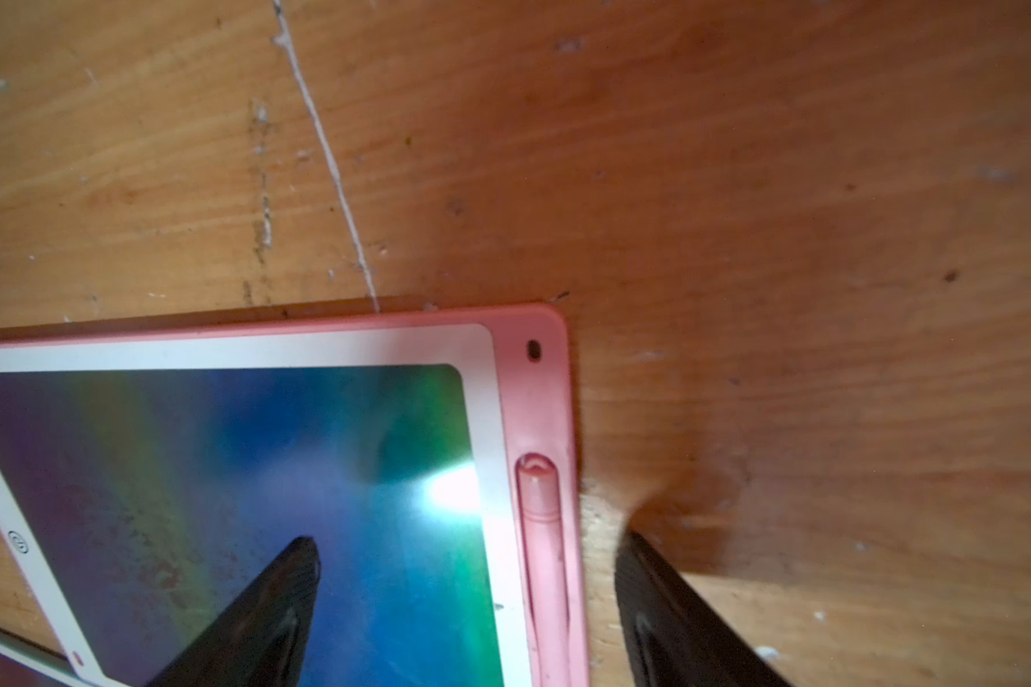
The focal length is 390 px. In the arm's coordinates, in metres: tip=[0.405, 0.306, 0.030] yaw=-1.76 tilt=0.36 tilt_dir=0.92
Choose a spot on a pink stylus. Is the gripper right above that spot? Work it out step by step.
Pink stylus: pixel (539, 486)
Spot straight below the gripper: (483, 531)
Error right in the picture ≈ 0.014 m
Error up in the picture ≈ 0.016 m
Picture right, in the arm's axes = (cos(yaw), sin(yaw)) = (cos(-1.76), sin(-1.76)) = (-0.188, -0.982)
Picture up, in the arm's axes = (-sin(yaw), cos(yaw)) = (0.982, -0.188)
Move = error right × picture right + error up × picture up = 0.014 × (-0.188, -0.982) + 0.016 × (0.982, -0.188) = (0.013, -0.017) m
Target = tip + move = (0.405, 0.306) + (0.013, -0.017) = (0.418, 0.289) m
Length of the move = √(0.013² + (-0.017)²) = 0.021 m
Lined up (within 0.02 m)? 0.021 ≥ 0.02, so no
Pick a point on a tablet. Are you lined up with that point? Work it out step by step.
Tablet: pixel (156, 455)
Spot straight below the gripper: (483, 531)
Error right in the picture ≈ -0.119 m
Error up in the picture ≈ -0.001 m
Picture right, in the arm's axes = (cos(yaw), sin(yaw)) = (cos(-1.76), sin(-1.76)) = (-0.188, -0.982)
Picture up, in the arm's axes = (-sin(yaw), cos(yaw)) = (0.982, -0.188)
Move = error right × picture right + error up × picture up = -0.119 × (-0.188, -0.982) + (-0.001) × (0.982, -0.188) = (0.021, 0.117) m
Target = tip + move = (0.405, 0.306) + (0.021, 0.117) = (0.426, 0.423) m
Length of the move = √(0.021² + 0.117²) = 0.119 m
Lined up (within 0.02 m)? 0.119 ≥ 0.02, so no
